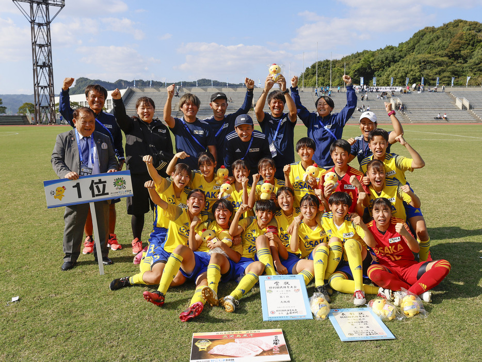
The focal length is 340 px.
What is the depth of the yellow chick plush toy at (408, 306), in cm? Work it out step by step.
Edges: (410, 294), (410, 317)
Physical size ≈ 21.8 cm
Size in pixels = 317 − 294 = 23 px
Depth = focal length × physical size / size in pixels = 340 × 21.8 / 23 = 322.3 cm
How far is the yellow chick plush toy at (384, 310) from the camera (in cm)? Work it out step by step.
Edges: (371, 299), (393, 319)
Physical size ≈ 27.4 cm
Size in pixels = √((393 − 371)² + (319 − 299)²) = 30 px
Depth = focal length × physical size / size in pixels = 340 × 27.4 / 30 = 310.5 cm
